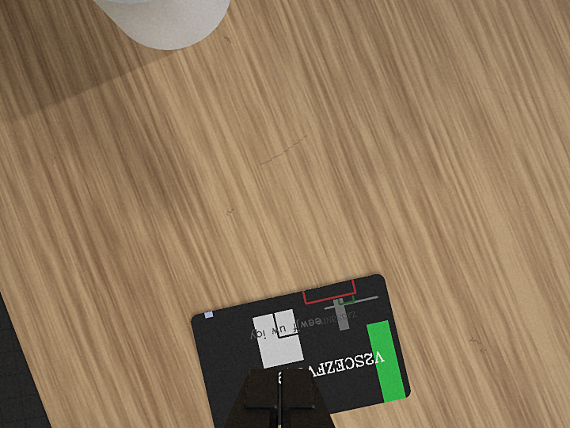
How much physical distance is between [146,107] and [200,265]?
0.073 meters

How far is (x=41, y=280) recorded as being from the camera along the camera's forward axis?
21.2cm

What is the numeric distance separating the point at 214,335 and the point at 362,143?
10.5 cm

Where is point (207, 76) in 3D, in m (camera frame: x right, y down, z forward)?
(-0.034, -0.060, 0.210)

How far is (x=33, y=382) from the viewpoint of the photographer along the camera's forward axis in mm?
213

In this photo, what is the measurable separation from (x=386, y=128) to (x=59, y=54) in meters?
0.148

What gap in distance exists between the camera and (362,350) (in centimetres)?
20.5

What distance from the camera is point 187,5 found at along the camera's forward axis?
17.9 centimetres

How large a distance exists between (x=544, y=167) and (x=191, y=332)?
16.7cm

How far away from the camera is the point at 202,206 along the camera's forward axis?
0.209 metres

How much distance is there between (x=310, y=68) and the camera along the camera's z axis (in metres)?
0.208

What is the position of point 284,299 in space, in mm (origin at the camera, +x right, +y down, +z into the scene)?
(0, 37, 207)

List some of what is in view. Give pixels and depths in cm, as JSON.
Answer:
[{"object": "card", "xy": [310, 338], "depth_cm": 20.6}]

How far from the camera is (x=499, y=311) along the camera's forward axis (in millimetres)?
203

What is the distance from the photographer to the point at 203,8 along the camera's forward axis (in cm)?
18.8
